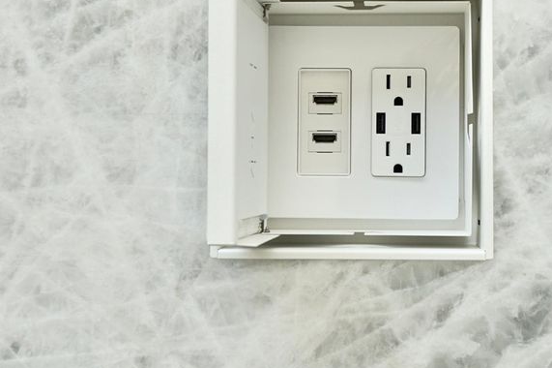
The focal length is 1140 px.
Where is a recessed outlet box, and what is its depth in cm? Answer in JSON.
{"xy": [349, 117], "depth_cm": 71.3}
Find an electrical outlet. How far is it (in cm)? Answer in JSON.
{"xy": [398, 122], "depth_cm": 70.9}
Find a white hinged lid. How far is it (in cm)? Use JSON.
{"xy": [238, 107], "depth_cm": 64.1}
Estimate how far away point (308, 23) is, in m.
0.72
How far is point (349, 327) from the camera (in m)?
0.73
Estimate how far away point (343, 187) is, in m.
0.71
